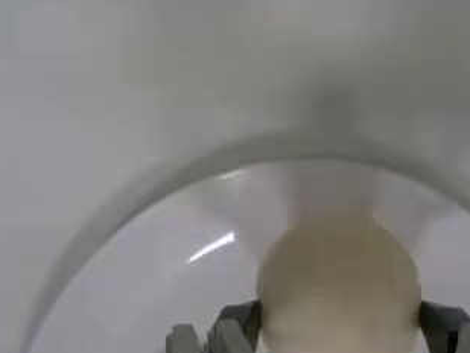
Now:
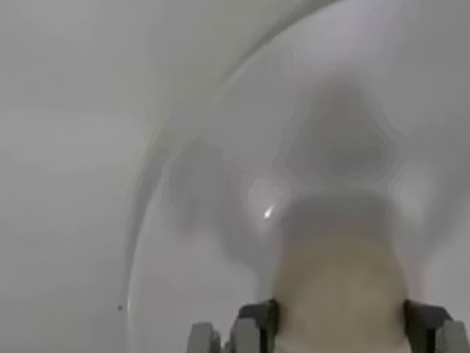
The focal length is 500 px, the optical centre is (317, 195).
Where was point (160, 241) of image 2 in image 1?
out of view
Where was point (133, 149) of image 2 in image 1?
[17, 296]
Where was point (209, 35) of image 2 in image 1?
[88, 203]
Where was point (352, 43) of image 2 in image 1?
[200, 214]
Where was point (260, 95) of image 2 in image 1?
[124, 256]
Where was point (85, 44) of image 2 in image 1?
out of view
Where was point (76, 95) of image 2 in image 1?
out of view
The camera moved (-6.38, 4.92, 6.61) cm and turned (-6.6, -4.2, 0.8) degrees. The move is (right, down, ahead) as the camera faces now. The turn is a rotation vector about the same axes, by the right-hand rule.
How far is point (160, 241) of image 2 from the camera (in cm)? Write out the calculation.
Match in image 1: out of view, so can't triangulate
Depth ≈ 23.1 cm
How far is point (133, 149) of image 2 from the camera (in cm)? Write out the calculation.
Match in image 1: (17, 296)
Lens distortion: small
Without the rotation = (17, 296) rotated by (6.6, 4.2, -0.8) degrees = (70, 238)
Parallax in y = 238 - 149 = 89 px
Pixels from centre = 238 - 195 = 43 px
Depth = (focal length * move down - pixels from centre * move ahead) / parallax = (500 * 4.92 - 43 * 6.61) / 89 = (2460 - 284.23) / 89 = 2175.77 / 89 = 24.4 cm
